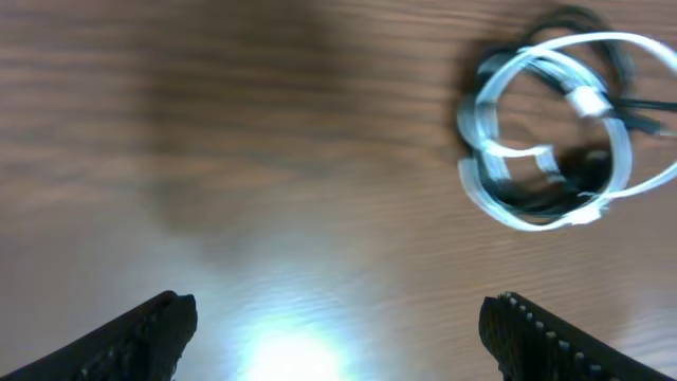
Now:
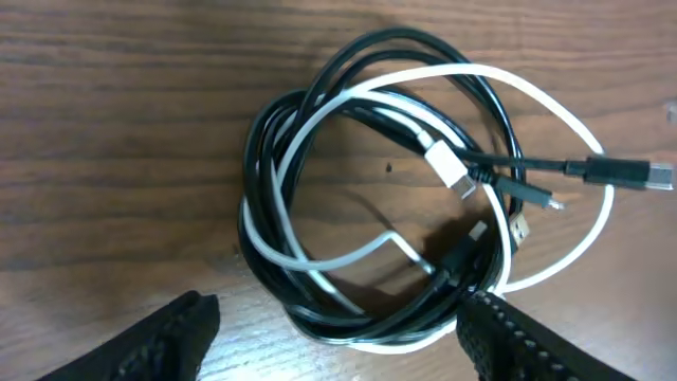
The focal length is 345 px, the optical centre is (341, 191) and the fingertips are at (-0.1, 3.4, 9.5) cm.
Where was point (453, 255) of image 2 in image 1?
[580, 168]
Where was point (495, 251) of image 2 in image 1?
[612, 166]
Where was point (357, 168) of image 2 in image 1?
[518, 103]
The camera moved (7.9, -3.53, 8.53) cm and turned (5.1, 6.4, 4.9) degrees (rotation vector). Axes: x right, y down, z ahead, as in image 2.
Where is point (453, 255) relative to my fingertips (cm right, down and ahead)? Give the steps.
Same point in image 1: (580, 168)
Lens distortion: small
Corrected for the turn = (580, 168) rotated by (-5.1, -6.4, -4.9) degrees = (525, 182)
Shift in y = 182 − 255 = -73 px
Pixels from centre = 182 − 191 = -9 px
Depth = (focal length × move down − pixels from centre × move ahead) ÷ shift = (345 × (-3.53) − (-9) × 8.53) ÷ (-73) = (-1217.85 − (-76.77)) ÷ (-73) = -1141.08 ÷ (-73) = 15.6 cm
Right of the camera = (x − centre x) × depth ÷ focal length = (453 − 341) × 15.6 ÷ 345 = 5.1 cm
Down from the camera = (y − centre y) × depth ÷ focal length = (255 − 191) × 15.6 ÷ 345 = 2.9 cm
From the fingertips = (right, down, depth) − fingertips = (5.1, 2.9, 15.6) − (-0.1, 3.4, 9.5) = (5.2, -0.5, 6.1) cm
Is that point where the fingertips would close? no
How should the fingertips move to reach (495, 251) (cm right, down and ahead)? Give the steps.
Same point in image 1: (612, 166)
Lens distortion: small
Corrected for the turn = (612, 166) rotated by (-5.1, -6.4, -4.9) degrees = (552, 178)
Shift in y = 178 − 251 = -73 px
Pixels from centre = 178 − 191 = -13 px
Depth = (focal length × move down − pixels from centre × move ahead) ÷ shift = (345 × (-3.53) − (-13) × 8.53) ÷ (-73) = (-1217.85 − (-110.89)) ÷ (-73) = -1106.96 ÷ (-73) = 15.2 cm
Right of the camera = (x − centre x) × depth ÷ focal length = (495 − 341) × 15.2 ÷ 345 = 6.8 cm
Down from the camera = (y − centre y) × depth ÷ focal length = (251 − 191) × 15.2 ÷ 345 = 2.6 cm
From the fingertips = (right, down, depth) − fingertips = (6.8, 2.6, 15.2) − (-0.1, 3.4, 9.5) = (6.9, -0.8, 5.7) cm
Is that point where the fingertips would close? no
